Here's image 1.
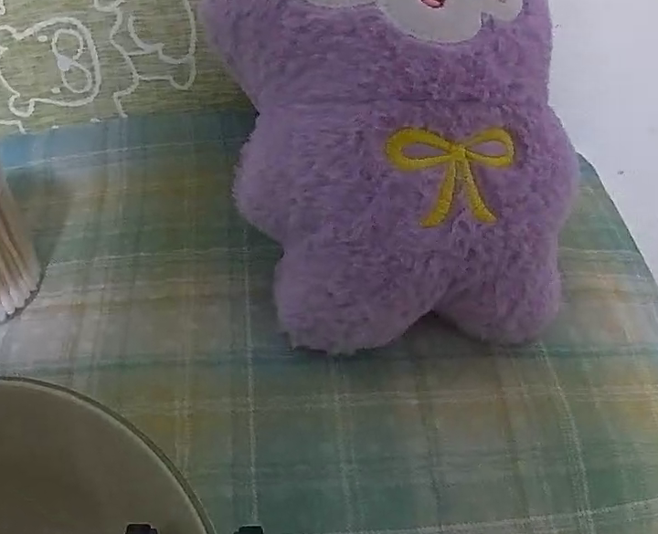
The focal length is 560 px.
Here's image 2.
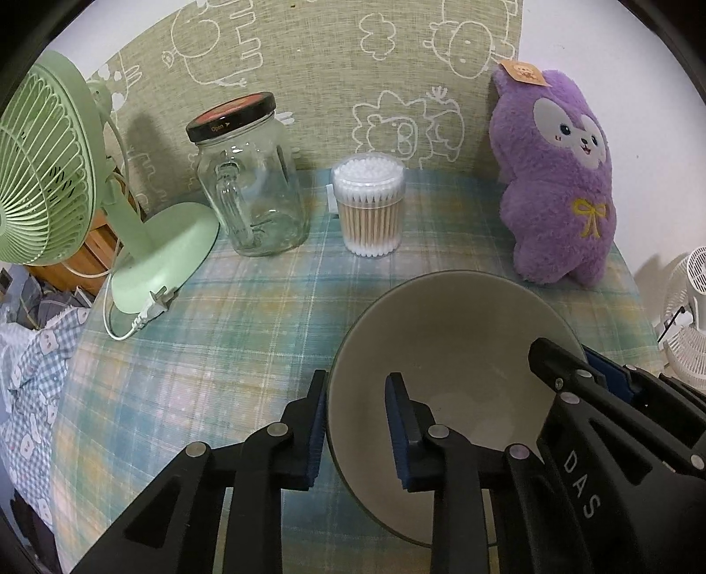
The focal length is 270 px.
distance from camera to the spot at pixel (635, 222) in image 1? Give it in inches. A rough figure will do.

about 16 in

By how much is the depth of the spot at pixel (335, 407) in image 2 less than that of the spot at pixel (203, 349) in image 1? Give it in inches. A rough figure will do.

4 in

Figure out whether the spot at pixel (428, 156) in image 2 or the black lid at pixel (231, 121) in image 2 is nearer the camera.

the black lid at pixel (231, 121) in image 2

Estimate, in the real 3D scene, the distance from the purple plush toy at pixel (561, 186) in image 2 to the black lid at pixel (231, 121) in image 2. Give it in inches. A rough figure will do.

about 10 in

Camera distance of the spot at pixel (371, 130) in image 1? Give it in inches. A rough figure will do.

about 7 in

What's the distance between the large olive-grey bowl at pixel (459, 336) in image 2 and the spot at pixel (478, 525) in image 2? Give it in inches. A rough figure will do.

about 4 in

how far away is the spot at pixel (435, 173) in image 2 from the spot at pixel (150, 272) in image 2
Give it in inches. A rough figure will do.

about 13 in

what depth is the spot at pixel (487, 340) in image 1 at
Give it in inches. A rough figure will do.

about 8 in

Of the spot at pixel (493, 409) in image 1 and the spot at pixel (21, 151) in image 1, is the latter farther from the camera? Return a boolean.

true

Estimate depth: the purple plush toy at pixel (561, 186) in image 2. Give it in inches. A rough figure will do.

about 6 in

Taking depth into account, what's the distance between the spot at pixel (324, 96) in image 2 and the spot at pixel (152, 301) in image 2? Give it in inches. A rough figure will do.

about 11 in

